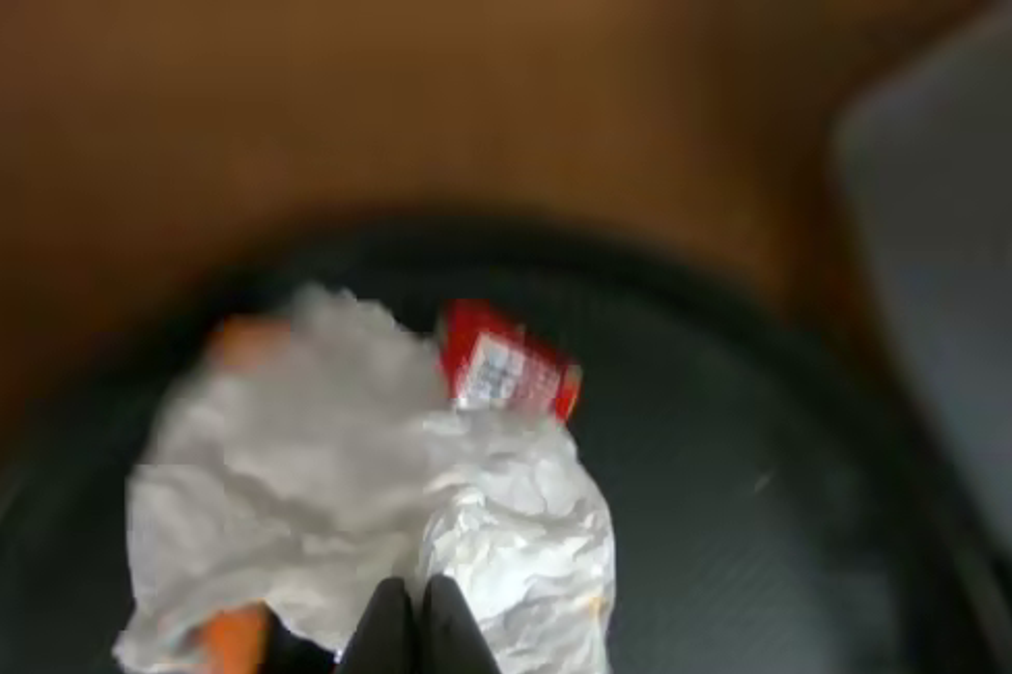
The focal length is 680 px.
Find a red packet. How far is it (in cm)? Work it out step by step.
Location: (509, 374)
Edge pixels: (440, 349), (577, 367)
Apparent size = √((577 - 440)² + (367 - 349)²) = 138 px
Physical size ≈ 4.7 cm
Depth = focal length · physical size / apparent size = 680 · 4.7 / 138 = 23.2 cm
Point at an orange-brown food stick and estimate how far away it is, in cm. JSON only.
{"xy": [235, 654], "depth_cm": 18.9}
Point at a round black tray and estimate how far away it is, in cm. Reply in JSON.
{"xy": [755, 542], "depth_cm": 22.7}
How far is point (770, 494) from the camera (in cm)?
22.9
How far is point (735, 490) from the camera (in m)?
0.23
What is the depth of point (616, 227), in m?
0.24
